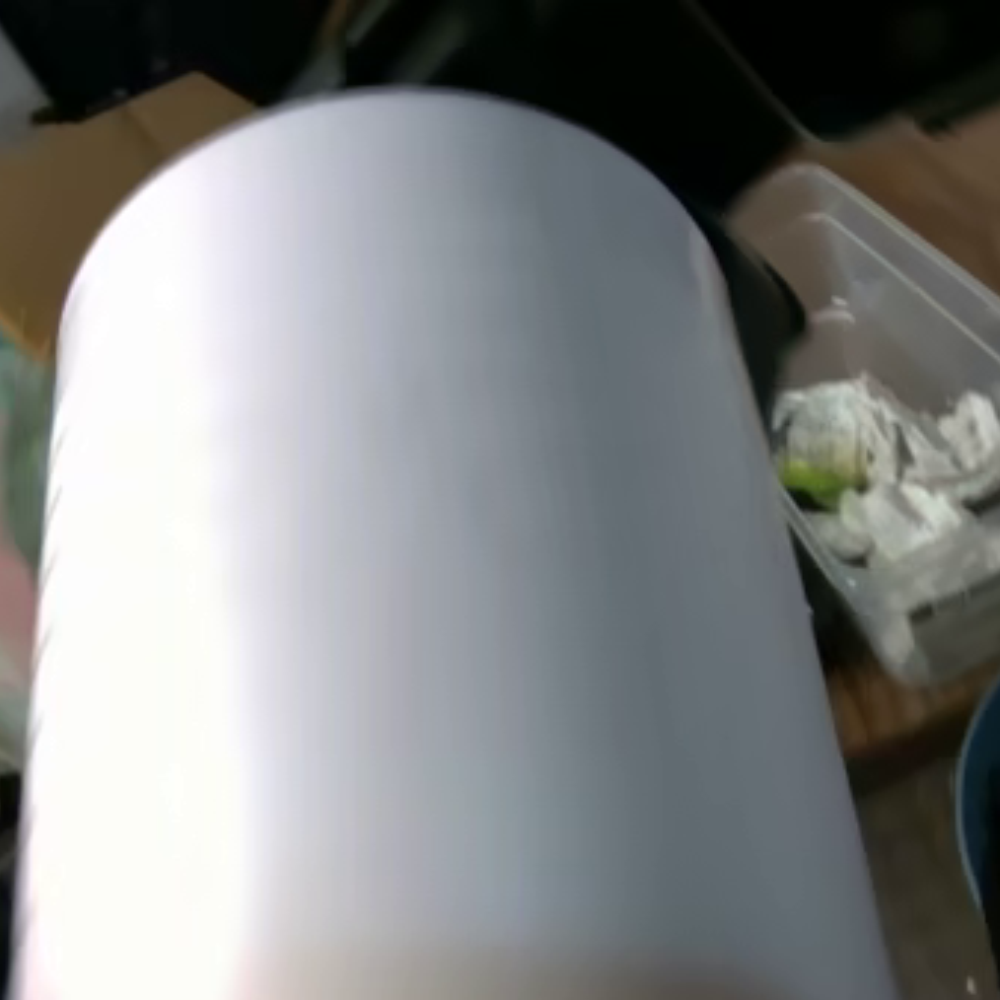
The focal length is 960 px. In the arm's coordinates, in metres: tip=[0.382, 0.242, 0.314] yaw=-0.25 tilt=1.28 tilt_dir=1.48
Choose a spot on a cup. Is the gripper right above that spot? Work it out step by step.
Cup: at (418, 593)
Where the gripper would land: (524, 880)
Error right in the image ≈ 0.013 m (measured in the arm's xy plane; from this camera angle, the point appears left of the landing spot)
Error up in the image ≈ -0.001 m
Image right, in the arm's axes = (cos(yaw), sin(yaw)) = (cos(-0.25), sin(-0.25)) = (0.969, -0.247)
Image up, in the arm's axes = (-sin(yaw), cos(yaw)) = (0.247, 0.969)
Move = error right × image right + error up × image up = 0.013 × (0.969, -0.247) + (-0.001) × (0.247, 0.969) = (0.012, -0.004) m
Goal = tip + move = (0.382, 0.242) + (0.012, -0.004) = (0.394, 0.238) m
Length of the move = √(0.012² + (-0.004)²) = 0.013 m
Lined up (within 0.02 m)? 0.013 < 0.02, so yes
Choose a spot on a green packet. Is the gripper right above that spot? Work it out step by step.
Green packet: at (815, 477)
Where the gripper would land: (524, 880)
Error right in the image ≈ 0.022 m
Error up in the image ≈ 0.342 m
Image right, in the arm's axes = (cos(yaw), sin(yaw)) = (cos(-0.25), sin(-0.25)) = (0.969, -0.247)
Image up, in the arm's axes = (-sin(yaw), cos(yaw)) = (0.247, 0.969)
Move = error right × image right + error up × image up = 0.022 × (0.969, -0.247) + 0.342 × (0.247, 0.969) = (0.106, 0.326) m
Goal = tip + move = (0.382, 0.242) + (0.106, 0.326) = (0.488, 0.568) m
Length of the move = √(0.106² + 0.326²) = 0.343 m
Lined up (within 0.02 m)? 0.343 ≥ 0.02, so no
